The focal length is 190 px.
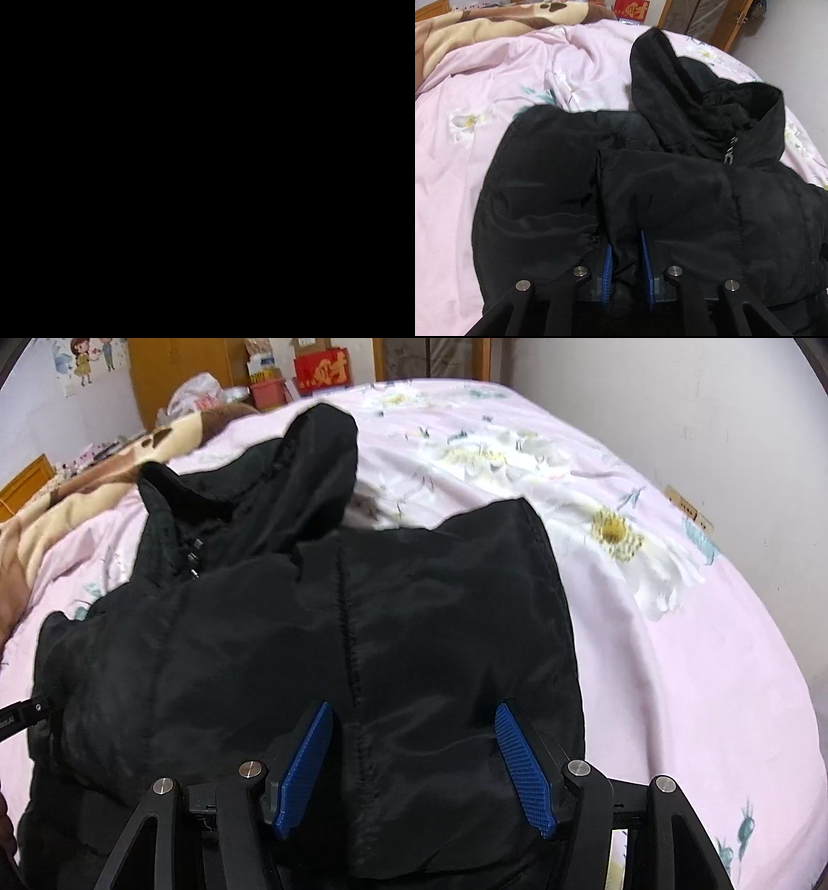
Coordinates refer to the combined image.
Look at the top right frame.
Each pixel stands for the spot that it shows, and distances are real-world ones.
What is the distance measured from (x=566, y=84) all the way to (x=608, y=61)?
0.140 m

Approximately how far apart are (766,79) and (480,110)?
2070 mm

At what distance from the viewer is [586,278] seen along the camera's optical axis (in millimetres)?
70

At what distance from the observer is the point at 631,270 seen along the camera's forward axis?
9.7 centimetres

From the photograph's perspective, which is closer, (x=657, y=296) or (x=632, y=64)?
(x=657, y=296)

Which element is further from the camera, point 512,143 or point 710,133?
point 710,133

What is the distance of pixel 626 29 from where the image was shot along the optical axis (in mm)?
631

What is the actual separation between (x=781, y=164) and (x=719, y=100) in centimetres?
15.8

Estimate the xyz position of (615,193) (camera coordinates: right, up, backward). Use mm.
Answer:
(-3, -16, -115)

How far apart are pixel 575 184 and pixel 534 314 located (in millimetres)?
89

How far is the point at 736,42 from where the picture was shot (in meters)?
1.728

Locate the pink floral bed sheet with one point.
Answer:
(446, 186)

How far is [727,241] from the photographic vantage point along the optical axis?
11.7 centimetres

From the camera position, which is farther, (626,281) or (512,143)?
(512,143)

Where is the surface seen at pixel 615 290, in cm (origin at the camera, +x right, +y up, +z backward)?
(-0.4, -6.7, -8.8)

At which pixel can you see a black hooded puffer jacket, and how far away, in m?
(691, 190), 0.125 m

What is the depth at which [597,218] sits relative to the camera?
118 millimetres

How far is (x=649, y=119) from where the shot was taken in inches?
8.60

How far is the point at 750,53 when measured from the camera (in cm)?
148.0
